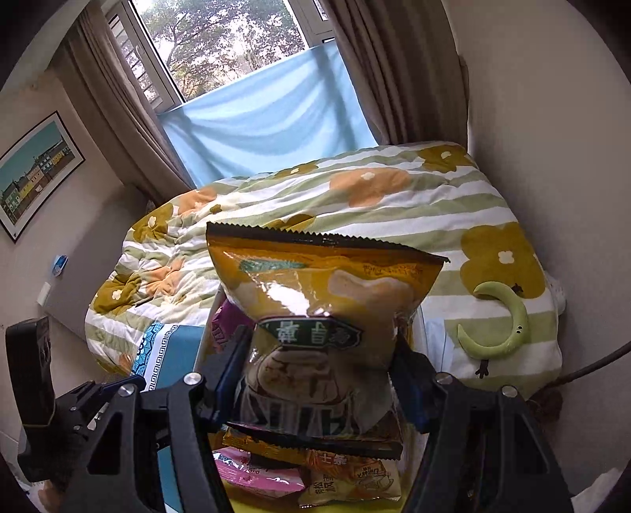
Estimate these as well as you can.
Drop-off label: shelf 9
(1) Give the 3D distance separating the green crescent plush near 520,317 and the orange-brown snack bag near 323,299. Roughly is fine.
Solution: 552 mm
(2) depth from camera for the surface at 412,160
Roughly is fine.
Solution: 899 mm
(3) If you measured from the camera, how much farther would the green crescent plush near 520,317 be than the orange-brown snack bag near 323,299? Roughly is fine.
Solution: 296 mm
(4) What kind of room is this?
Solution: A bedroom.
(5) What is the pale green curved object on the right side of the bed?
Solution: It is a crescent-shaped object that looks like a soft toy.
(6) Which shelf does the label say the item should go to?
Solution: Shelf 9.
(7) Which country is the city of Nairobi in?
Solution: Kenya.
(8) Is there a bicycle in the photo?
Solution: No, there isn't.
